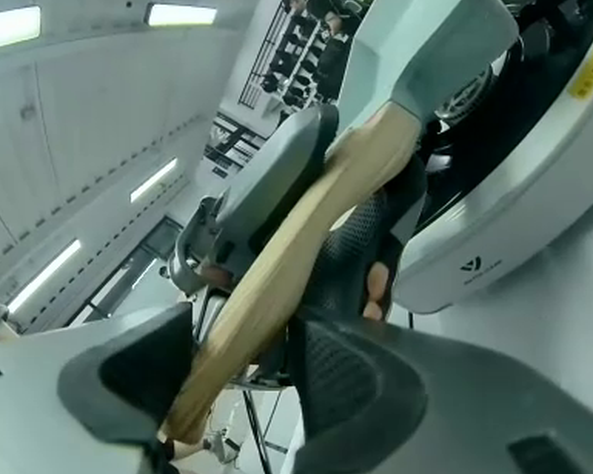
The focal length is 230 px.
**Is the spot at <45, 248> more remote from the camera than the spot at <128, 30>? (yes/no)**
yes

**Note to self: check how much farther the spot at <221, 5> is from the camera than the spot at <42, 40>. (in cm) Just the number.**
155

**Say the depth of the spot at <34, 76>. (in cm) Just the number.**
72

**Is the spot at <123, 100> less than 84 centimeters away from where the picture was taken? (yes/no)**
no

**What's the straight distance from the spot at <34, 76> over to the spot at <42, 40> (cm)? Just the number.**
27

